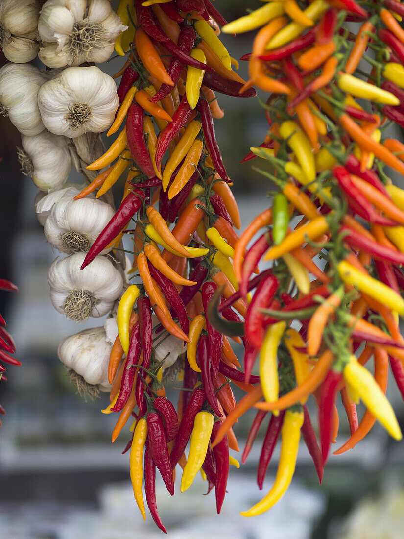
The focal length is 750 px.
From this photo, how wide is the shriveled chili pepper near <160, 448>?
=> 13 mm
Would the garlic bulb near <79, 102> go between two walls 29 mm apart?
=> no
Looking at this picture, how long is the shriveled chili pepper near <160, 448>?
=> 65 mm
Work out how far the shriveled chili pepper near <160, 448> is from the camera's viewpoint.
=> 567 mm
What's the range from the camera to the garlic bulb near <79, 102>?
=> 556 mm
